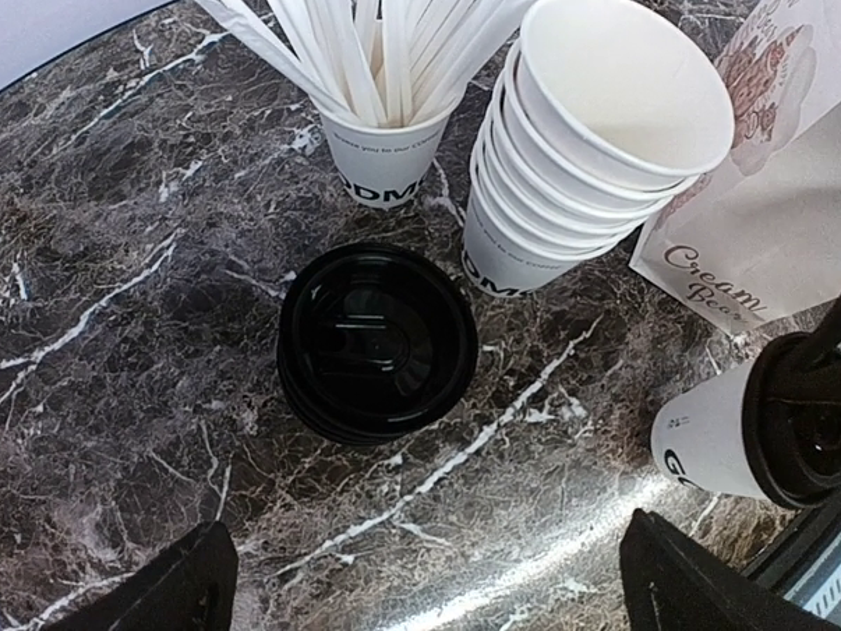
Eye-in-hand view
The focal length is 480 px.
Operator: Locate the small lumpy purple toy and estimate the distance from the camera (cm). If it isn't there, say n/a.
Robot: n/a
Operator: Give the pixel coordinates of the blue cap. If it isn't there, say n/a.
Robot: n/a
